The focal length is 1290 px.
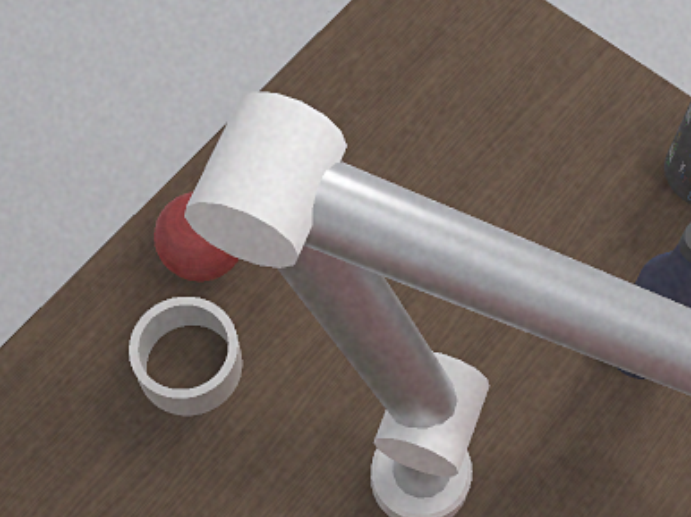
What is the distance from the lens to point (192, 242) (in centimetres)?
110.4

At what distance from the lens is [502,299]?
703 mm

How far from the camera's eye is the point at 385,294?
0.77 meters

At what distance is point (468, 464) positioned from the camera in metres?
1.06

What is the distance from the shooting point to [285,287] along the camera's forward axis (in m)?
1.16

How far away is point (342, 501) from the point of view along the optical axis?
3.547ft

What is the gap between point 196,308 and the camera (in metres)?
1.11

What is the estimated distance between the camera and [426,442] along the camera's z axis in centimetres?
87.8
